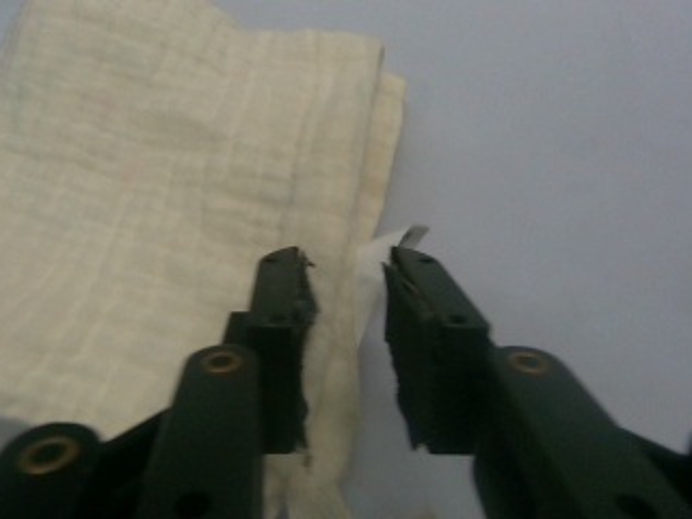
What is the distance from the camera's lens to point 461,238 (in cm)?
15.1

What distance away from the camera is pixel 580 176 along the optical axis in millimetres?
163

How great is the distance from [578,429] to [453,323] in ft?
0.079

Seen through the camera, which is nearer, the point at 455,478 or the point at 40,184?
the point at 455,478

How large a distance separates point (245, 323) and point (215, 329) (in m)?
0.054

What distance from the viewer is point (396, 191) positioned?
160mm

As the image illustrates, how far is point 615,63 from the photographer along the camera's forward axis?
0.621ft

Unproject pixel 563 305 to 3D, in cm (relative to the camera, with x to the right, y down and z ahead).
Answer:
(6.2, 1.3, 14.1)

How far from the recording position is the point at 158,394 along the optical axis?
11.2 cm

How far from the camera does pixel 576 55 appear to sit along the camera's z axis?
0.628 ft

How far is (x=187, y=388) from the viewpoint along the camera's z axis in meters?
0.063

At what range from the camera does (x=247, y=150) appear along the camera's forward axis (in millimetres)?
161

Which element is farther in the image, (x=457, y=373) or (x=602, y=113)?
(x=602, y=113)

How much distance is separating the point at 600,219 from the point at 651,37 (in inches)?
3.73

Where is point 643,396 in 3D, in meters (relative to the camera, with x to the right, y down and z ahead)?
(0.077, 0.036, 0.130)

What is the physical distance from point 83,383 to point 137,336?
18 millimetres

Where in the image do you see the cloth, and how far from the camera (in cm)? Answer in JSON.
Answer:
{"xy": [115, 217], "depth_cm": 15.3}

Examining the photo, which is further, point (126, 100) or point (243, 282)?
point (126, 100)
